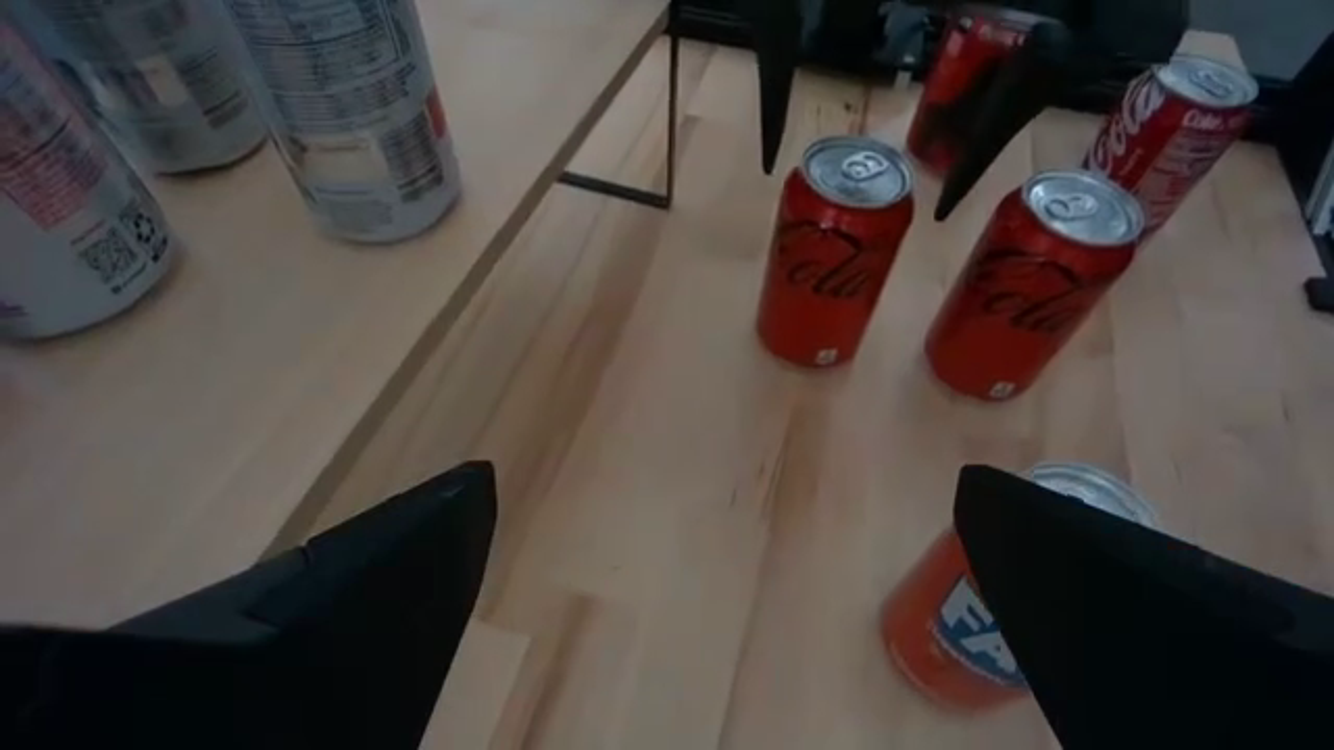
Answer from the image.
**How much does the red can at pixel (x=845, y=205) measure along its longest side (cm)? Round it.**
About 13 centimetres.

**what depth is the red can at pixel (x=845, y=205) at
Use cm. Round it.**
About 31 centimetres.

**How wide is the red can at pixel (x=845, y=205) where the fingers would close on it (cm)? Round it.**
About 6 centimetres.

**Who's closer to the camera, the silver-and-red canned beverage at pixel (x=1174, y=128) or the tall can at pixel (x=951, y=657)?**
The tall can.

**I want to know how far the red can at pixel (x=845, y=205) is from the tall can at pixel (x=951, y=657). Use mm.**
About 197 millimetres.

